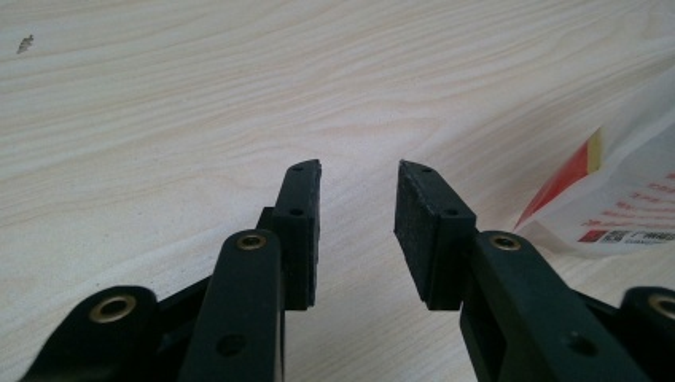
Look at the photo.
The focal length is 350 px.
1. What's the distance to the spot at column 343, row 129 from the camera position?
183 mm
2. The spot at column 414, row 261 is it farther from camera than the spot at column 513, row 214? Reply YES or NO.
NO
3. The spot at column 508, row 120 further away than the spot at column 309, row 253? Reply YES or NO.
YES
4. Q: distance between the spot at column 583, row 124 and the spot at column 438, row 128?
92 mm
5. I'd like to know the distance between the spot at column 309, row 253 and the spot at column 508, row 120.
167 mm
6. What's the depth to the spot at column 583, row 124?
205 mm
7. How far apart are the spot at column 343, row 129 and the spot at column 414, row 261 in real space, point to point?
102 mm
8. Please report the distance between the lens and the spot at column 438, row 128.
191 mm
